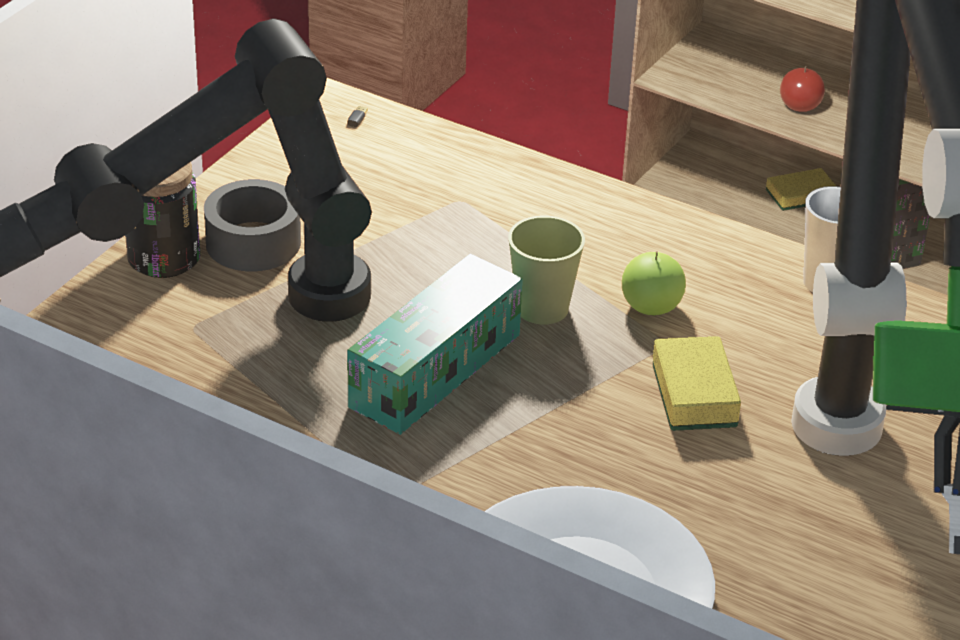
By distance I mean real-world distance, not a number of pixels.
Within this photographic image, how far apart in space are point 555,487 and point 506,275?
0.26 meters

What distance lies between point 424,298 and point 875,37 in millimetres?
521

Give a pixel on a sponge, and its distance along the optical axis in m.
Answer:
(696, 383), 2.096 m

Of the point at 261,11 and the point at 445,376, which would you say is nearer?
the point at 445,376

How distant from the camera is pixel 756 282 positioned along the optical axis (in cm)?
228.2

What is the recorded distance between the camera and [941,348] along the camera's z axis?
1627mm

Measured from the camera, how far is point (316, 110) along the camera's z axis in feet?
6.77

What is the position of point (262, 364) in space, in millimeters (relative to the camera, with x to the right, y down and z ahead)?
(-218, 45, 2150)

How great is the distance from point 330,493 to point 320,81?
0.58 m

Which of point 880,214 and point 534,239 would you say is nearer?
point 880,214

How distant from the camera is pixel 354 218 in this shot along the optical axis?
7.025 ft

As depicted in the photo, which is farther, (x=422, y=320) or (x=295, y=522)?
(x=422, y=320)

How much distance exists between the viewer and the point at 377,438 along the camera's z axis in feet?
6.78

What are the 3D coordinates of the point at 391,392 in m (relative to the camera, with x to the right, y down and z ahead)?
(-0.085, 0.069, 2.047)

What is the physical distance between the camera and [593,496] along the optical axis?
198.8cm

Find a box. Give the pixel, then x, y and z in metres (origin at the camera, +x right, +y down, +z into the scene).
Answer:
(433,343), at (-0.045, 0.023, 2.066)

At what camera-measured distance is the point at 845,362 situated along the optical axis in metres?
2.02

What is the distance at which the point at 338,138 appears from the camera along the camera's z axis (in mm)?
2473

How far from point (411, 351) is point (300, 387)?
0.14 m
